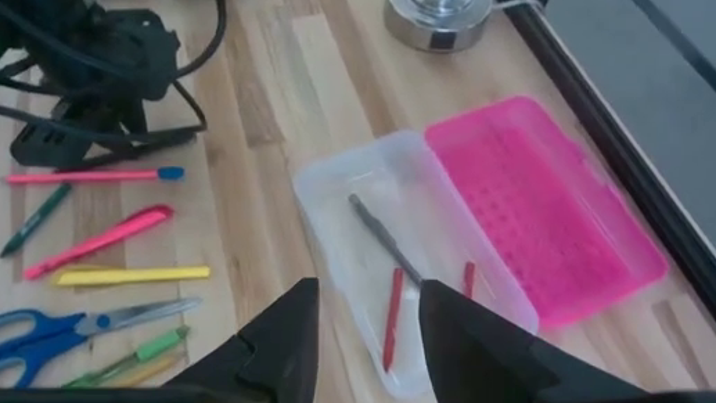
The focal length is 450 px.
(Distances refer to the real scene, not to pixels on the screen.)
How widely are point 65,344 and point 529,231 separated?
0.420 m

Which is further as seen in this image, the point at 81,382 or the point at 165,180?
the point at 165,180

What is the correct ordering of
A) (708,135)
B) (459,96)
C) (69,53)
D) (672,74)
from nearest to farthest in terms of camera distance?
1. (69,53)
2. (459,96)
3. (708,135)
4. (672,74)

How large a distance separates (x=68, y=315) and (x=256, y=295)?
162 millimetres

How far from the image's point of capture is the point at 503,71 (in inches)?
21.50

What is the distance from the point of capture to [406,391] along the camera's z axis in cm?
34.4

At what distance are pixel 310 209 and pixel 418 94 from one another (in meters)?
0.191

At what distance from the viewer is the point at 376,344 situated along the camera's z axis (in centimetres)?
36.7

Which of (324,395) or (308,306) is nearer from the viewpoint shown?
(308,306)

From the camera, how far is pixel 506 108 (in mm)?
486

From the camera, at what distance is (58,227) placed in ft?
1.328

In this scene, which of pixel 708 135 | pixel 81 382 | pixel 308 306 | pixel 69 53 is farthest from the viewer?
pixel 708 135

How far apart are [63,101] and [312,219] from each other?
23.2 cm

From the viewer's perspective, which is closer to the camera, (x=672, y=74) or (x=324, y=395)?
(x=324, y=395)

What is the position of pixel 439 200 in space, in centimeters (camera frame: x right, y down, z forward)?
(7.7, -0.1, 43.9)

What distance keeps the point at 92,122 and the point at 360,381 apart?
0.303m

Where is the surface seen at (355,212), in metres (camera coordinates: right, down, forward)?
(-0.003, 0.011, 0.435)

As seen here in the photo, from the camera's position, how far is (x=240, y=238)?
41.4 centimetres

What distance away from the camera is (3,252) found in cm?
38.4

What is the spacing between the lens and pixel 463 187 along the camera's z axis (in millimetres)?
457

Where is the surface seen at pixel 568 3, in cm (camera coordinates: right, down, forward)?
(90.9, -85.7, 204.6)

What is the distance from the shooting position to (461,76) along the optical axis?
1.763ft

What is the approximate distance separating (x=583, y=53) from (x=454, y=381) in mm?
2085
